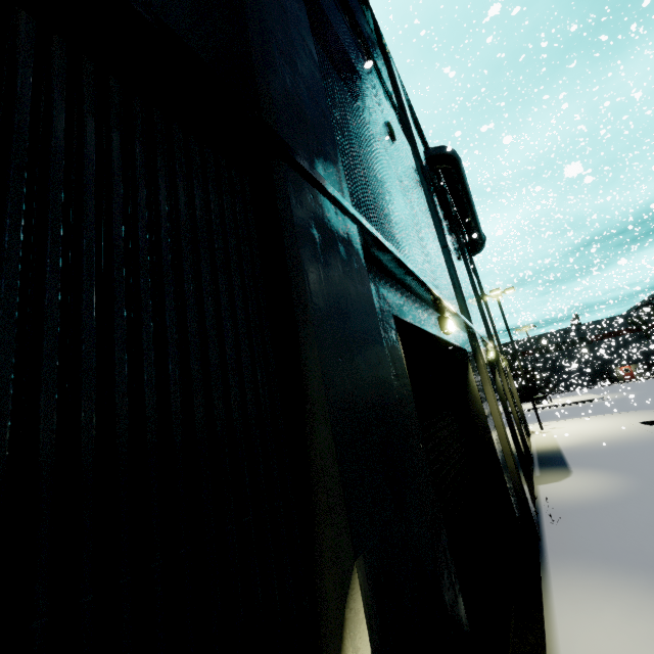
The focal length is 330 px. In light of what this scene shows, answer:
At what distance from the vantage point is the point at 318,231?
1.88m

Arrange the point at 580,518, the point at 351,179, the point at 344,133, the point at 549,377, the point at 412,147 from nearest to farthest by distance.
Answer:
the point at 351,179 < the point at 344,133 < the point at 580,518 < the point at 412,147 < the point at 549,377

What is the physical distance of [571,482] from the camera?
1061 cm

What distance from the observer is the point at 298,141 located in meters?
2.03

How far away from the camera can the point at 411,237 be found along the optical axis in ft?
18.6

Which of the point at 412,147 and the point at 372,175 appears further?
the point at 412,147

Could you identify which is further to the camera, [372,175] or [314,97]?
[372,175]

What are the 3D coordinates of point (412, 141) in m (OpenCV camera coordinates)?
(2.65, -5.75, 10.14)

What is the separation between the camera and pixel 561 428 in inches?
826

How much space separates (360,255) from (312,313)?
1006 millimetres

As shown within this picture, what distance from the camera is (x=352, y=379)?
67.0 inches

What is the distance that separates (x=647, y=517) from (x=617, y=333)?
65908mm

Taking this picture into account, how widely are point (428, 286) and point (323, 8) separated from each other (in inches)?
179

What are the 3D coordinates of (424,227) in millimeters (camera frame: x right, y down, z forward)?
(2263, -2310, 7582)

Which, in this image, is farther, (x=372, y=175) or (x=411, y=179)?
(x=411, y=179)

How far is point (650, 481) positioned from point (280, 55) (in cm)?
1362

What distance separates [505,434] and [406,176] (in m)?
6.53

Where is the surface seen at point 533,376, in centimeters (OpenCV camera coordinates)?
(3391, 812, 5359)

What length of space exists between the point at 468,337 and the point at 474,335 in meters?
0.16

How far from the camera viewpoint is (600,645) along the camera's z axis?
427 centimetres

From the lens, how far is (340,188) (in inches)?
96.9

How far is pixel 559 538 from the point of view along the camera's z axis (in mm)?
7230

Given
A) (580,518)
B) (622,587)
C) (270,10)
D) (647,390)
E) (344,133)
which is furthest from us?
(647,390)
